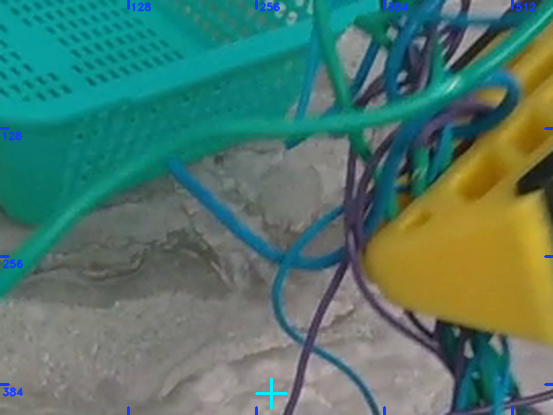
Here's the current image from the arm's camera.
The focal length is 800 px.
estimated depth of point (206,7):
55.2 cm
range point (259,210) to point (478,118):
30.4 cm
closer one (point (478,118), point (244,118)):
Point (478,118)
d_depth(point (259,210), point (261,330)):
6.4 cm
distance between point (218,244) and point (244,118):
8.1 cm
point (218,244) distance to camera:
43.3 cm
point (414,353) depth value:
40.9 cm
